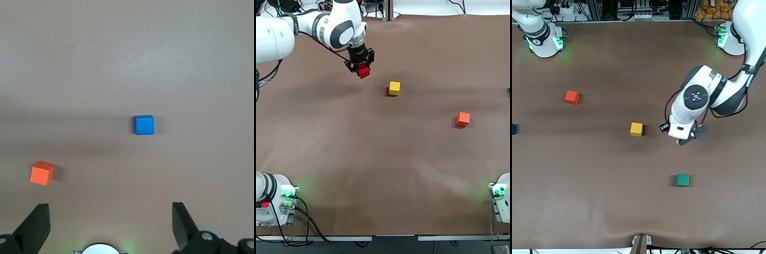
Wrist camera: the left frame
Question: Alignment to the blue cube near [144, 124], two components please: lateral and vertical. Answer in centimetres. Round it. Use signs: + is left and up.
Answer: (-7, +3)

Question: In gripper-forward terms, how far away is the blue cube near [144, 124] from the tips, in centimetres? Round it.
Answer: 42

